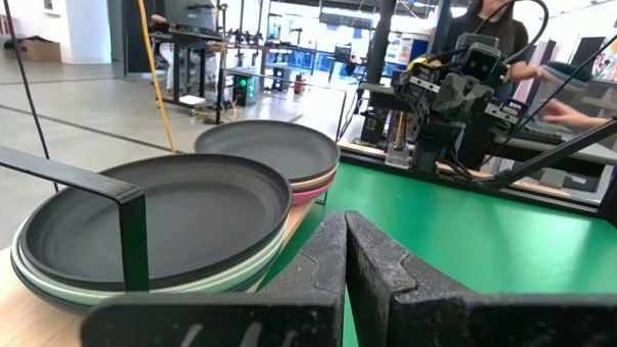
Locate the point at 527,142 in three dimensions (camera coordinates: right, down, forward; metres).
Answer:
(0.618, -0.088, 0.913)

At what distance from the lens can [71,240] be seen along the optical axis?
0.892ft

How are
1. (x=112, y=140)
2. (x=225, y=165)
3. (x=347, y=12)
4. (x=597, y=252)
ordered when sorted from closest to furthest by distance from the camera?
(x=225, y=165) < (x=597, y=252) < (x=112, y=140) < (x=347, y=12)

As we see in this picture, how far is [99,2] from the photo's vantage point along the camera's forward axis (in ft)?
16.435

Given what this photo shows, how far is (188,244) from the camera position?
0.269 m

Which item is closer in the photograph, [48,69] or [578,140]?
[578,140]

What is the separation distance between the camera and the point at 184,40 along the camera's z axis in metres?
3.499

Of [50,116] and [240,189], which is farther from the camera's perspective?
[50,116]

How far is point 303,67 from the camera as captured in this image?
471.3 centimetres

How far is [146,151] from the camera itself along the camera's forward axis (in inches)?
104.59

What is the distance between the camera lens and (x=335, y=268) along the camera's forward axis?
0.221 feet

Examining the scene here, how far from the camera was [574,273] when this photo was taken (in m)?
0.425

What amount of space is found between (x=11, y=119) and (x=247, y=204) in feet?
11.844

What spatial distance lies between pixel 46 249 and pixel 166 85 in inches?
167.53

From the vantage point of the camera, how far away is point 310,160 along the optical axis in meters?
0.445

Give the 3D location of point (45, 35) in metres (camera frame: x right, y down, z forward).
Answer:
(-3.910, -2.055, 4.923)

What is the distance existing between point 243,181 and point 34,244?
0.537 ft

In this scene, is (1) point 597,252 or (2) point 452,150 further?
(2) point 452,150

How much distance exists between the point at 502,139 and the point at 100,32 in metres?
6.032

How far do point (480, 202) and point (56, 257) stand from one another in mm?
634

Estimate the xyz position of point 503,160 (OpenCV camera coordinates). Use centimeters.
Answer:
(57.2, -3.8, 95.5)

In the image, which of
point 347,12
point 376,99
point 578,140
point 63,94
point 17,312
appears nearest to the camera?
point 17,312

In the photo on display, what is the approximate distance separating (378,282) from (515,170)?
2.381 feet
